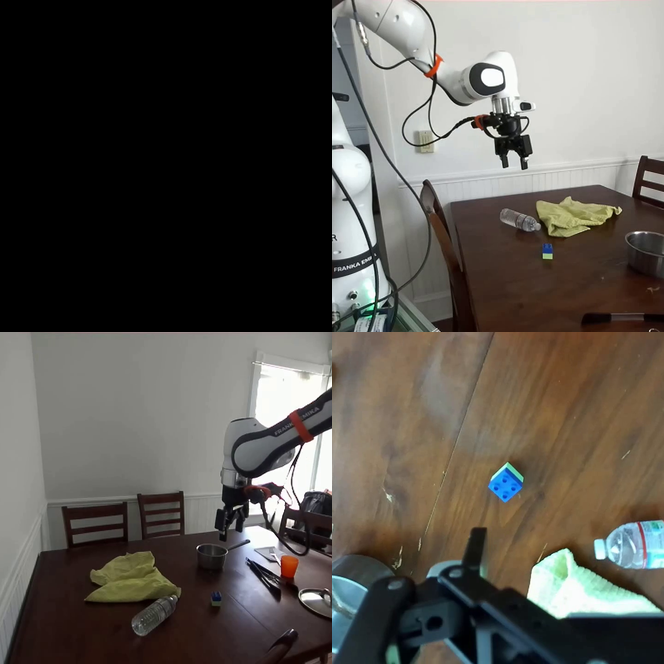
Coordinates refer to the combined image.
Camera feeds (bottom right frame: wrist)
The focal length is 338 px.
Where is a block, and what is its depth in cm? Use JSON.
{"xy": [506, 484], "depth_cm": 44.5}
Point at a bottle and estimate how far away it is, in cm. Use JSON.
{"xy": [653, 542], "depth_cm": 43.9}
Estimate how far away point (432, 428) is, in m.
0.466
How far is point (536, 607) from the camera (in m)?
0.090
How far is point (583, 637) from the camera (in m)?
0.078
